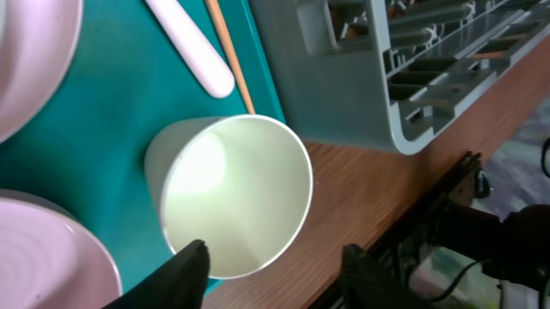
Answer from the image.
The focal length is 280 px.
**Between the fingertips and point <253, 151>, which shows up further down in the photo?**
The fingertips are further down in the photo.

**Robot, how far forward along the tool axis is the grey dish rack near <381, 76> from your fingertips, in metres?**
About 0.075m along the axis.

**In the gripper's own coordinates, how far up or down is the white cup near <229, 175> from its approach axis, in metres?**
In the tool frame, the vertical correction needed to align with the white cup near <229, 175> is 0.021m down.

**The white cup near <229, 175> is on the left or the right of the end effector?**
Left, no doubt.

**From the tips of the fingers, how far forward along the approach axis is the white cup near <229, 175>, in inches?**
3.5in from the fingertips.

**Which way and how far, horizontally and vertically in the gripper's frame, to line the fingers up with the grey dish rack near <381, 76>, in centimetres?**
The gripper should go 5.5cm to the right and 4.6cm up.

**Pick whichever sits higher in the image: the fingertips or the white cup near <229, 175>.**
In the image, the white cup near <229, 175> appears higher than the fingertips.

